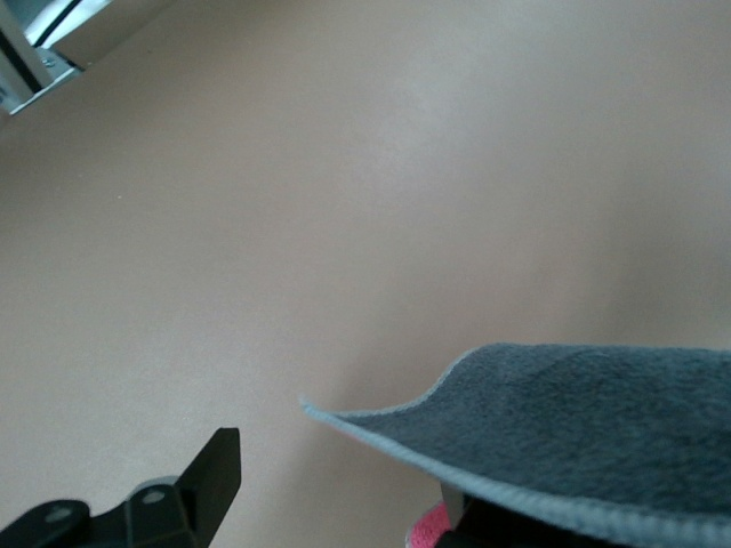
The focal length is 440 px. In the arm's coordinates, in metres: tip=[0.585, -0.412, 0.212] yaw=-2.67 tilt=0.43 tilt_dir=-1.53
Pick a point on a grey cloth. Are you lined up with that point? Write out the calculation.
Grey cloth: at (602, 442)
Where the gripper would land: (309, 430)
Offset right in the picture ~ 0.081 m
Offset up in the picture ~ 0.001 m
Picture right, in the arm's axes = (cos(yaw), sin(yaw)) = (cos(-2.67), sin(-2.67)) = (-0.891, -0.454)
Picture up, in the arm's axes = (-sin(yaw), cos(yaw)) = (0.454, -0.891)
Move = offset right * picture right + offset up * picture up = 0.081 * (-0.891, -0.454) + 0.001 * (0.454, -0.891) = (-0.072, -0.038) m
New position = tip + move = (0.585, -0.412) + (-0.072, -0.038) = (0.513, -0.450) m
Length of the move = sqrt((-0.072)**2 + (-0.038)**2) = 0.081 m
Lined up (within 0.02 m)? 0.081 >= 0.02, so no
